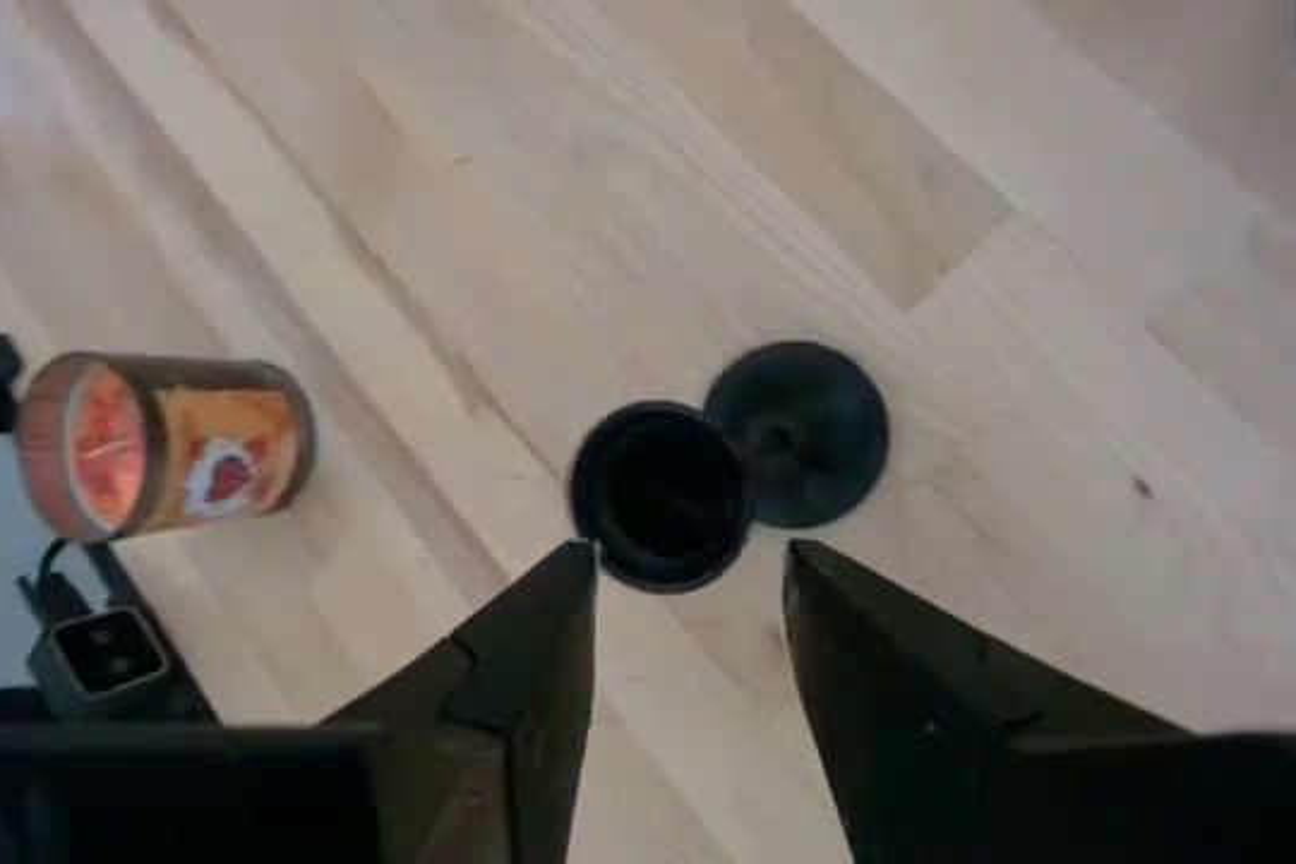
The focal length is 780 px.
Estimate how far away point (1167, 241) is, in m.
0.245
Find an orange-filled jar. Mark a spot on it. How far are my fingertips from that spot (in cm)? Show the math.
Where the fingertips would meet: pixel (687, 570), depth ≈ 10.9 cm
Orange-filled jar: pixel (162, 440), depth ≈ 29.5 cm
Forward = object depth − fingertip depth = 29.5 − 10.9 = 18.6 cm
Right of the fingertips ≈ -18.3 cm
Down from the fingertips ≈ -1.8 cm
Distance = √(forward² + right² + down²) = √(18.6² + (-18.3)² + (-1.8)²) = 26.2 cm
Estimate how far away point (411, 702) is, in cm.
6.3
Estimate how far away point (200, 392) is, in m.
0.316
